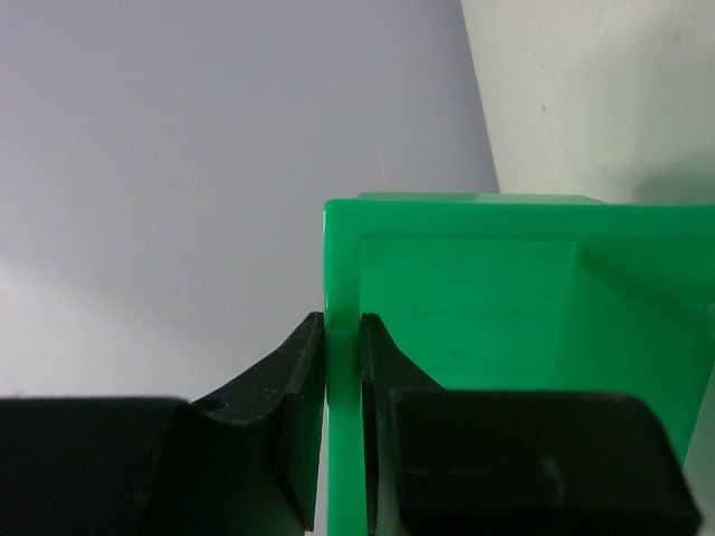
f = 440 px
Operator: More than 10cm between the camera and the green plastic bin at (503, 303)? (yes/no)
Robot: yes
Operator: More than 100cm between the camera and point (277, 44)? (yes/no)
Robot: no
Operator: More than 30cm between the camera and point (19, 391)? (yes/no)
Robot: yes
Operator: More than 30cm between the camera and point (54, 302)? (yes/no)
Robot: yes
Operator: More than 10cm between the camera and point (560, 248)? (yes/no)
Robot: yes
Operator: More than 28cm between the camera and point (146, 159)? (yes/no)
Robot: yes
